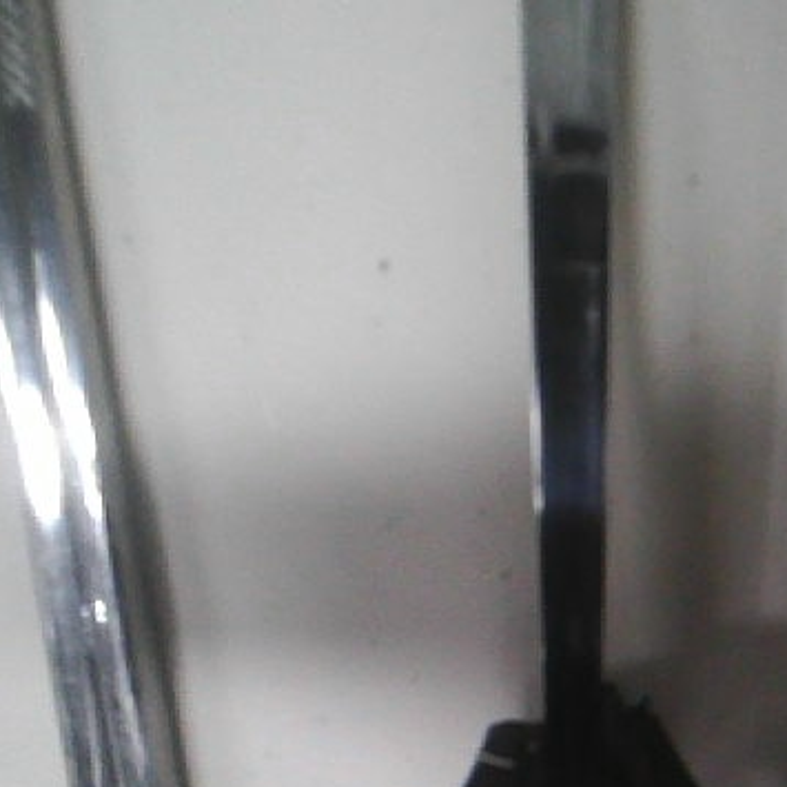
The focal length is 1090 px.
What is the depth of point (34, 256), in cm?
11.5
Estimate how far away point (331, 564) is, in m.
0.125
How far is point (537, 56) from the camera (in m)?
0.104
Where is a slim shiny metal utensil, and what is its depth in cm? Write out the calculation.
Pixel: (56, 375)
Edge pixels: (32, 538), (126, 522)
Span in the image = sqrt((126 - 32)^2 + (538 - 522)^2) = 95 px
Physical span: about 1.1 cm
Distance = focal length * physical span / span in the image = 1090 * 1.1 / 95 = 12.6 cm
